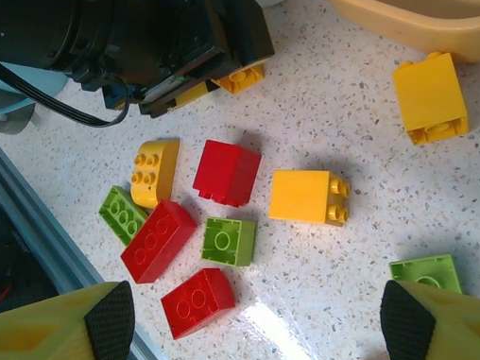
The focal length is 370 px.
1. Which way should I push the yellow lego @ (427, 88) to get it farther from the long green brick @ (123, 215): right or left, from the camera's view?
Right.
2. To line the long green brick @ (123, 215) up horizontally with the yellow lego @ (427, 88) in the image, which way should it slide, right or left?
Right.
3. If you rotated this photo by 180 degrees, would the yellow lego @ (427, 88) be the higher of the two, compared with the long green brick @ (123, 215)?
No.
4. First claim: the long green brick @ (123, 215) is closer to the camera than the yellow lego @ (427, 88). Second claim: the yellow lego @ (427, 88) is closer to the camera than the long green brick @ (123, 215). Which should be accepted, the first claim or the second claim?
The second claim.
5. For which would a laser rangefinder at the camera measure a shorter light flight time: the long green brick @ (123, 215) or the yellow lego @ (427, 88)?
The yellow lego.
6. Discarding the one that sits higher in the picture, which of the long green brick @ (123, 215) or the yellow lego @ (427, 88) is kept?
The long green brick.
